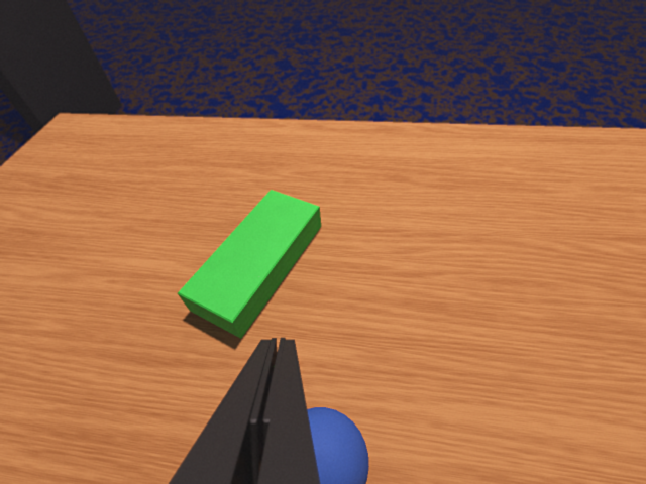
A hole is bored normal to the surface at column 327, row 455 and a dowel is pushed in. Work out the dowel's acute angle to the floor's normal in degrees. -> 11
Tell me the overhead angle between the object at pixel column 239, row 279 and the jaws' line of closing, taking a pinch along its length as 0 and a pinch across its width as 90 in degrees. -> 60
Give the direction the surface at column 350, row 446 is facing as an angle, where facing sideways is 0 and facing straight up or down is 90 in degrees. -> 49
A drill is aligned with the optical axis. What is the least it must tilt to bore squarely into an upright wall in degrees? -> 51
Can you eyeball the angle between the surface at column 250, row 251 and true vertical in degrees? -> 90
